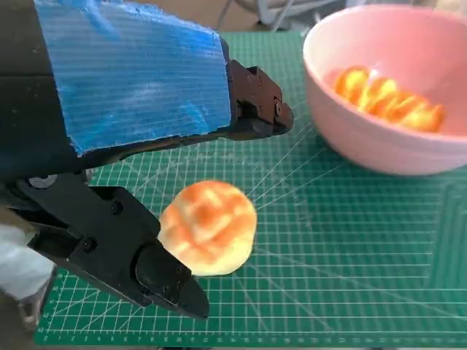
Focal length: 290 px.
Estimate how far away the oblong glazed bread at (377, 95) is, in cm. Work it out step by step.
Actual size ≈ 10.8 cm
Endpoints: (336, 78), (441, 123)
Size in pixels = √((441 - 336)² + (123 - 78)²) = 114 px
Distance from the camera = focal length × actual size / size in pixels = 290 × 10.8 / 114 = 27.5 cm
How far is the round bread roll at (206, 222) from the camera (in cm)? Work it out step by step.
Actual size ≈ 7.3 cm
Endpoints: (177, 195), (246, 260)
Size in pixels = √((246 - 177)² + (260 - 195)²) = 95 px
Distance from the camera = focal length × actual size / size in pixels = 290 × 7.3 / 95 = 22.3 cm
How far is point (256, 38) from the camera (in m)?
0.447
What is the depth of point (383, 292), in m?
0.220
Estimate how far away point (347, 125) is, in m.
0.222
